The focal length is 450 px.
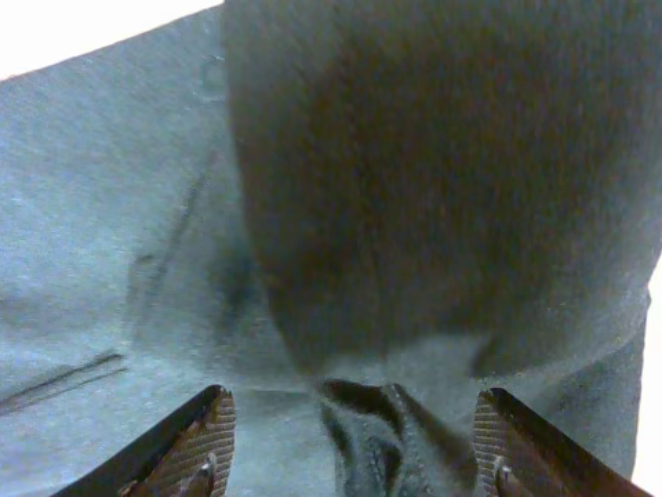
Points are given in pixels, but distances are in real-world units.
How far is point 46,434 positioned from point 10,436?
0.014 m

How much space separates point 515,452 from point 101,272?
12.2 cm

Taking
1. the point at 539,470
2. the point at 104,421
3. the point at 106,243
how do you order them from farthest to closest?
1. the point at 104,421
2. the point at 106,243
3. the point at 539,470

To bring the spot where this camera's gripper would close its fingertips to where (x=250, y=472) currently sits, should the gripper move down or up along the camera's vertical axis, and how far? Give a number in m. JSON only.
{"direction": "down", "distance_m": 0.047}

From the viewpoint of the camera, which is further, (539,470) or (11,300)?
(11,300)

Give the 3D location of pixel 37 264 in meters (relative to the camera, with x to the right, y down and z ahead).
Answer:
(-0.088, 0.005, 0.138)

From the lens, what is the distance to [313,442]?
0.155 metres

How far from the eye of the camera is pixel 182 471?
7.1cm

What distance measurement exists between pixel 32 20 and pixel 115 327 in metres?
0.090

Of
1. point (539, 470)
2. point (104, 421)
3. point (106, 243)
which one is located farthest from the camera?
point (104, 421)

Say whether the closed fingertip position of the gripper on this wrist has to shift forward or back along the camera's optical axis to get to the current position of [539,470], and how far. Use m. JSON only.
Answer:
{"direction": "back", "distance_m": 0.031}

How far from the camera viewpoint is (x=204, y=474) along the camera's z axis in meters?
0.082

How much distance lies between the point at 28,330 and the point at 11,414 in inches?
1.49

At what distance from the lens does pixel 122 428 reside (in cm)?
15.5

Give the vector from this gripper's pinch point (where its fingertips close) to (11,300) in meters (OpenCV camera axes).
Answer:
(-0.104, -0.018, 0.049)

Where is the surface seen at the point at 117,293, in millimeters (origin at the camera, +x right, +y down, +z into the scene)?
(-65, 14, 139)

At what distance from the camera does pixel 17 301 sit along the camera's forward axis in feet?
0.472

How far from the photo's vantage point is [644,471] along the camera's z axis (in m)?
0.157

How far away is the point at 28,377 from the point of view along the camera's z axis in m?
0.154

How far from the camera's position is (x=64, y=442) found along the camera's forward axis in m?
0.159

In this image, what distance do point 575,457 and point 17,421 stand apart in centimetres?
17.7

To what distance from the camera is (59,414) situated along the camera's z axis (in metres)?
0.156

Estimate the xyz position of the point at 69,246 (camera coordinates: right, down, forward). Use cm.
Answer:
(-7.7, -0.1, 13.5)

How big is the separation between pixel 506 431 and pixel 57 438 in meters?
0.155

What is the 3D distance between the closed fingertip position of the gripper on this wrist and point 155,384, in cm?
8.1

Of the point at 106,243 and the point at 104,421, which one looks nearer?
the point at 106,243
